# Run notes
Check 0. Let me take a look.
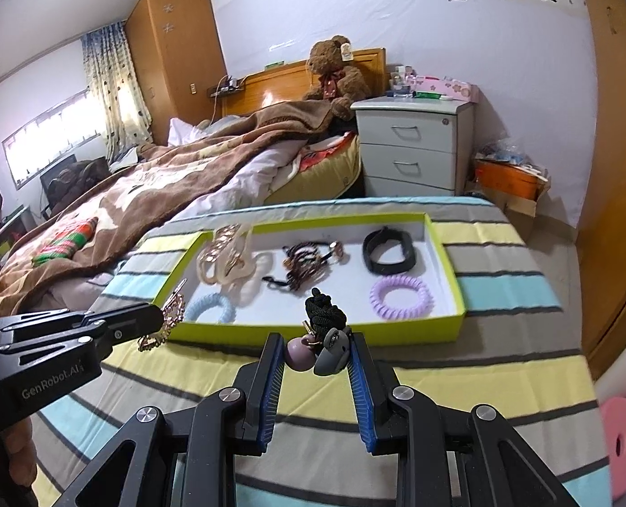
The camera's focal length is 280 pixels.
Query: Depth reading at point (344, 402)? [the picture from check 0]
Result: Roughly 17.0 cm.
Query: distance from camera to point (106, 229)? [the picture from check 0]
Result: Roughly 68.9 cm.
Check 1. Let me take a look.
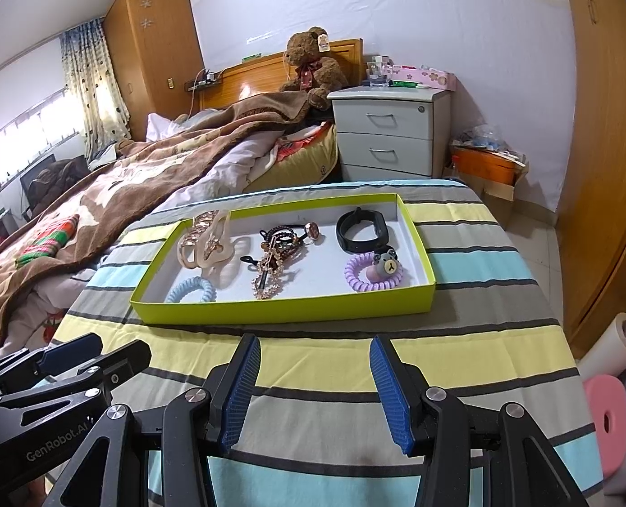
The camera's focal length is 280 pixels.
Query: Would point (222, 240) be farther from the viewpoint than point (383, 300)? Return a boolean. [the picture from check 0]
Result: True
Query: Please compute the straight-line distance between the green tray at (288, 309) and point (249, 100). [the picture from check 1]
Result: Roughly 118.9 cm.
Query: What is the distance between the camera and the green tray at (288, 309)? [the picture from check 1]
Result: Roughly 20.9 cm.
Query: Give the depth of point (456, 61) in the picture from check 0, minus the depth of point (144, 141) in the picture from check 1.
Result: -101.9 cm.
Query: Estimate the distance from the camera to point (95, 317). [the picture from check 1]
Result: Roughly 26.3 cm.
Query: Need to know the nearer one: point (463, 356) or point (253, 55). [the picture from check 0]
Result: Point (463, 356).
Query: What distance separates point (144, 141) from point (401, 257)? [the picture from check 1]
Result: Roughly 247.9 cm.
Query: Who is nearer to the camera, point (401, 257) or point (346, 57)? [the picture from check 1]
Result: Point (401, 257).
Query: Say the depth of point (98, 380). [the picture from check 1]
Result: Roughly 9.2 cm.
